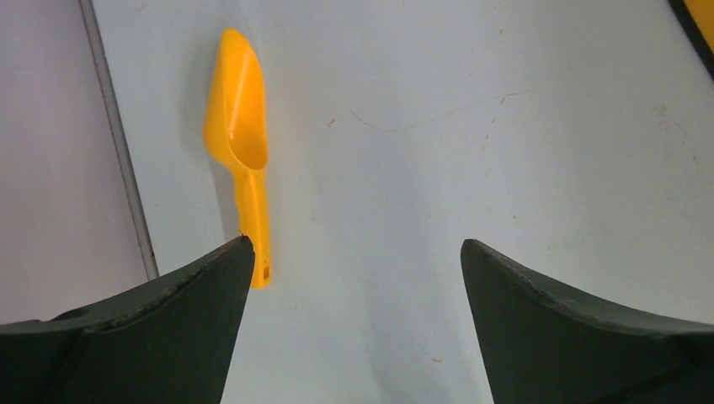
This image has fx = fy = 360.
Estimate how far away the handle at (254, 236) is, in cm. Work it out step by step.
Actual span: about 11.2 cm
Opposite edges: (248, 170), (259, 288)
Span in pixels = sqrt((259 - 248)^2 + (288 - 170)^2) = 119 px
Distance = focal length * actual span / span in pixels = 360 * 11.2 / 119 = 33.9 cm
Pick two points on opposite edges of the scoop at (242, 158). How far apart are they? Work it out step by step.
Actual span: about 4.7 cm
Opposite edges: (217, 160), (267, 157)
Span in pixels = sqrt((267 - 217)^2 + (160 - 157)^2) = 50 px
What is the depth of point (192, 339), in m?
0.097
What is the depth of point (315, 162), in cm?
34.7
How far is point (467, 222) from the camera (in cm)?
33.9
